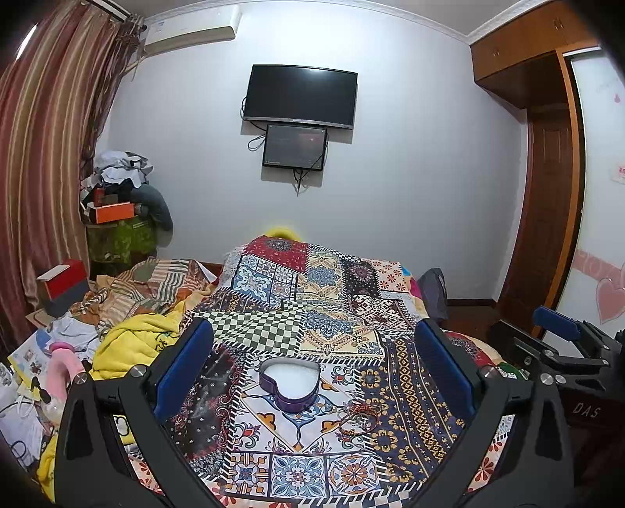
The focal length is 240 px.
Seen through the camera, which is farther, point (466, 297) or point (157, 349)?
point (466, 297)

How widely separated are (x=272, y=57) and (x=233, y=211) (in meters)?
1.19

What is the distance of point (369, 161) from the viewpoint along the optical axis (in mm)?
1546

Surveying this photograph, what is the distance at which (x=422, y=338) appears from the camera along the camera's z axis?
0.10 m

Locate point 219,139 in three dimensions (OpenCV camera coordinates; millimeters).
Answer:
(-656, -789, 1462)

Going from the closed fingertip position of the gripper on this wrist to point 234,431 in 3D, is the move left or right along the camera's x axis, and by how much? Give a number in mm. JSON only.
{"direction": "left", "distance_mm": 111}

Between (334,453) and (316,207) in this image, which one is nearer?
(334,453)

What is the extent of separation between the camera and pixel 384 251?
1.75m

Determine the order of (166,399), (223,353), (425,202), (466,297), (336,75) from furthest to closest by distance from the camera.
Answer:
(466,297) > (425,202) > (336,75) > (223,353) > (166,399)

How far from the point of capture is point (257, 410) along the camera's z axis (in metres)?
0.30

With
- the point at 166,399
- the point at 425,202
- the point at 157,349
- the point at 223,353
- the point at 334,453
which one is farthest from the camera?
the point at 425,202

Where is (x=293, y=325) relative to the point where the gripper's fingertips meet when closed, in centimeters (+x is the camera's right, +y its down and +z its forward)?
(-4.1, 11.9, 35.3)

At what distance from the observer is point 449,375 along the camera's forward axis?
0.242 ft

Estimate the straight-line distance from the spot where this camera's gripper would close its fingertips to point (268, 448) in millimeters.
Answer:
251

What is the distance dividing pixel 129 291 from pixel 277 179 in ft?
3.81

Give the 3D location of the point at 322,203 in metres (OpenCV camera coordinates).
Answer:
(0.062, -0.333, 1.630)

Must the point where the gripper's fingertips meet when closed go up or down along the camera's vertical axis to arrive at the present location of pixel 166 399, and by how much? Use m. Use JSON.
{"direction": "down", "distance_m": 0.018}

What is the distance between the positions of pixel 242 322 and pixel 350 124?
1403mm

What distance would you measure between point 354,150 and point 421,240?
0.85 m

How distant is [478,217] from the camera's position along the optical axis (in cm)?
168.5

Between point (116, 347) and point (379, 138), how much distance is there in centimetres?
175.5

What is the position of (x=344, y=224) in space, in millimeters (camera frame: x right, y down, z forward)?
(221, -191, 1683)

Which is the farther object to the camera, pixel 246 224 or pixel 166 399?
pixel 246 224

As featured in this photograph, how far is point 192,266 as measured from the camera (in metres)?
1.07

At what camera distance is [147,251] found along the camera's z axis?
1466mm

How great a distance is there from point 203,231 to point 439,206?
1.80 meters

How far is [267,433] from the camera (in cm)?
25.8
